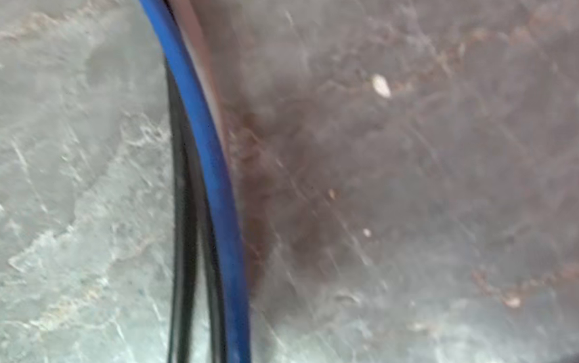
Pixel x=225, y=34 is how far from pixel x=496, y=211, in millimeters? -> about 91 mm
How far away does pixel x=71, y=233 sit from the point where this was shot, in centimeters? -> about 14.8 cm
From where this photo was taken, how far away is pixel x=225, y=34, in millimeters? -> about 140 mm
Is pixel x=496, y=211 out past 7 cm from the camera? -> yes
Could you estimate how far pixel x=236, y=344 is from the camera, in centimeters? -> about 12.6 cm
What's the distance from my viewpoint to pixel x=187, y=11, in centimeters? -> about 13.0 cm
